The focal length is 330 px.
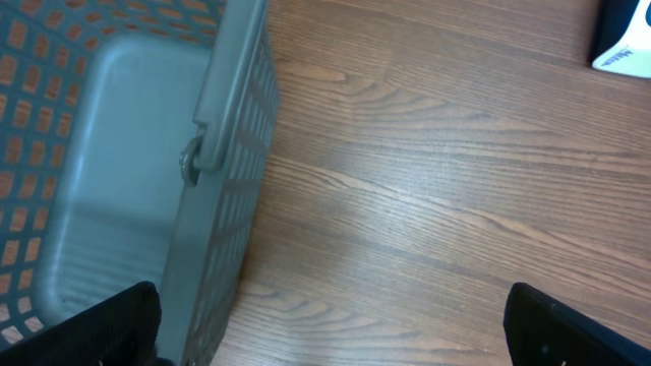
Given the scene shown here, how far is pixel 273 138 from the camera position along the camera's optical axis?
41.7cm

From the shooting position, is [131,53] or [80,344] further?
[131,53]

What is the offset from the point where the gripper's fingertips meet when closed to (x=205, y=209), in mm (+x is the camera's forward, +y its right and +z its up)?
(50, -52, 22)

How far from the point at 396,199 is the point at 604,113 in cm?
28.0

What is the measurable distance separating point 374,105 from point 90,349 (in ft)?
1.27

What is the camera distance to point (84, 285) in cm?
41.2

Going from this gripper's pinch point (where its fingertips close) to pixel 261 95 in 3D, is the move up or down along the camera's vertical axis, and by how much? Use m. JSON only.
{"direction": "up", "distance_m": 0.110}

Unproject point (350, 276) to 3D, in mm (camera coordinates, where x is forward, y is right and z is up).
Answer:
(408, 29, -113)

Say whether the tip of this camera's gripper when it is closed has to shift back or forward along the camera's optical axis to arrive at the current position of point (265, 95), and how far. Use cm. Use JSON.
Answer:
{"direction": "forward", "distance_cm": 21.0}

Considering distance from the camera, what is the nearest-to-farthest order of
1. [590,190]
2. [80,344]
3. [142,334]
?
[80,344], [142,334], [590,190]

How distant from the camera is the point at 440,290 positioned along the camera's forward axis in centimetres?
40.4

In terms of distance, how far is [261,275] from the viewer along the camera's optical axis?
41.2 centimetres

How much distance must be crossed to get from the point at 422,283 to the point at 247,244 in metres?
0.22

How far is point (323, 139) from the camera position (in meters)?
0.41

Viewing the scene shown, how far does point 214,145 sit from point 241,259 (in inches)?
10.76

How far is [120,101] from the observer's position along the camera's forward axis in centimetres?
41.7

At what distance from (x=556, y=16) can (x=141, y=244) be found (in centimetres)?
59.5

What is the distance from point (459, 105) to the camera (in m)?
0.41

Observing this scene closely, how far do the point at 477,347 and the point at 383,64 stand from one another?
1.209 feet

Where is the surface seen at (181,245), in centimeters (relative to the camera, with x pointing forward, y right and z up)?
(14.4, -6.4, -2.7)

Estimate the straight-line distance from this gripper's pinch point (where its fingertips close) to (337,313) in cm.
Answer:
33.7

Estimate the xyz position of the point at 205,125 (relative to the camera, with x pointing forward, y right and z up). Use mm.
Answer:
(141, -52, 25)

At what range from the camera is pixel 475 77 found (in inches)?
16.21

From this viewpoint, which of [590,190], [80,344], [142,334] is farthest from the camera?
[590,190]

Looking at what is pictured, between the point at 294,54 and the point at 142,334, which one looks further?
the point at 294,54

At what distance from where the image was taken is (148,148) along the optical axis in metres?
0.41
